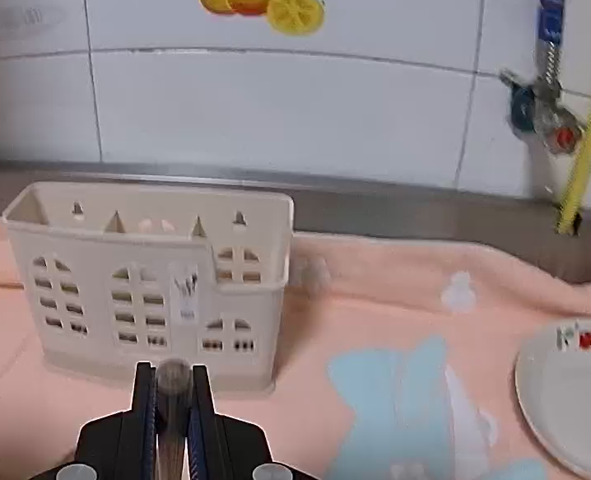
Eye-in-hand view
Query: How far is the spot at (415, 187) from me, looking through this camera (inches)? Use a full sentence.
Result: From where the picture was taken, the spot at (415, 187) is about 17.8 in away.
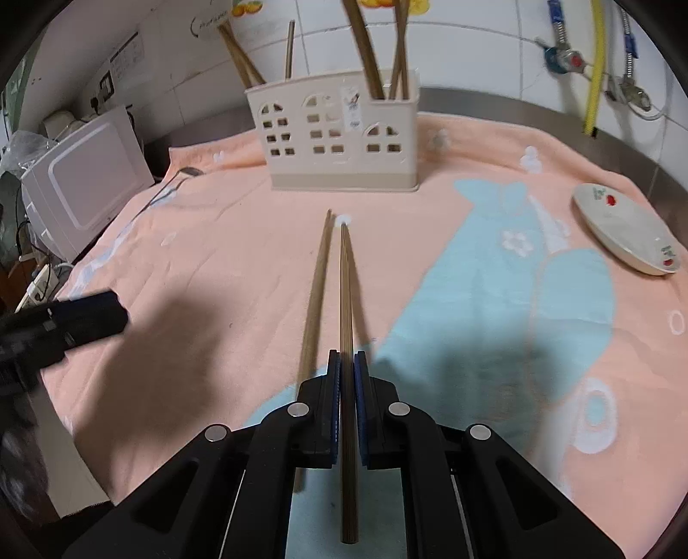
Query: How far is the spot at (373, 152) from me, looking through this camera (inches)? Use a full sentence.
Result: From where the picture was taken, the spot at (373, 152) is about 10.1 in away.
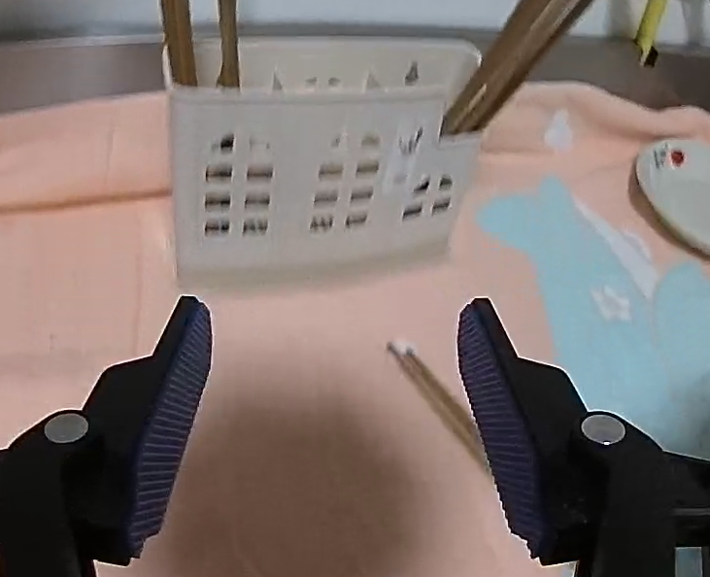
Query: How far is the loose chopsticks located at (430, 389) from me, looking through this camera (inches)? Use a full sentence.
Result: From where the picture was taken, the loose chopsticks located at (430, 389) is about 13.5 in away.
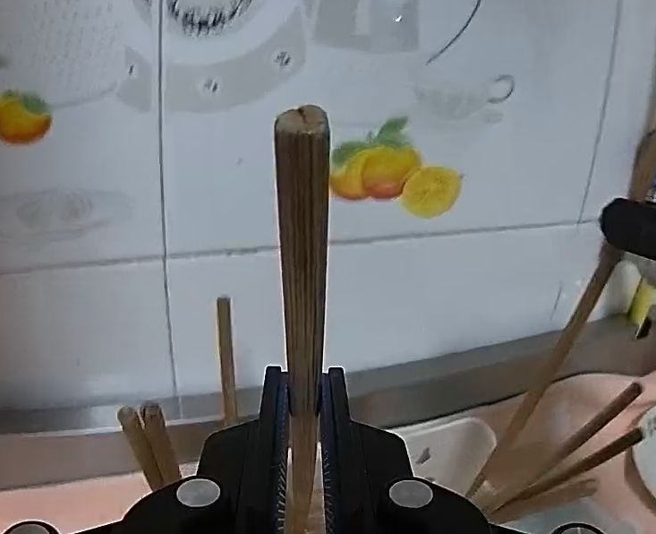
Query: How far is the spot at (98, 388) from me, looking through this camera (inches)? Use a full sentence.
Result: From where the picture was taken, the spot at (98, 388) is about 13.8 in away.
